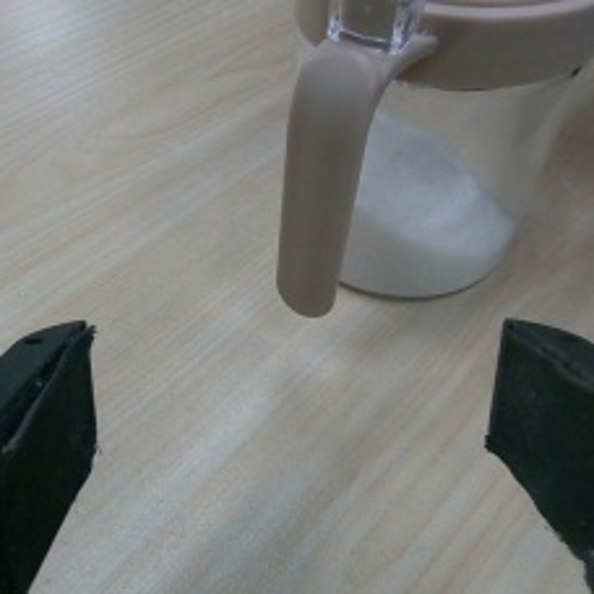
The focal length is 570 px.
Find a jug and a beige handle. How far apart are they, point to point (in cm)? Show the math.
Jug: at (412, 162), depth ≈ 15.3 cm
Beige handle: at (347, 71), depth ≈ 11.3 cm
Gap across the image ≈ 2.6 cm
Depth gap = 15.3 − 11.3 = 4.0 cm
Straight-line distance = √(gap across the image² + depth gap²) = √(2.6² + 4.0²) = 4.8 cm
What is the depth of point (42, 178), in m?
0.238
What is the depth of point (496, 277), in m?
0.195
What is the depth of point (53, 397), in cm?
8.1
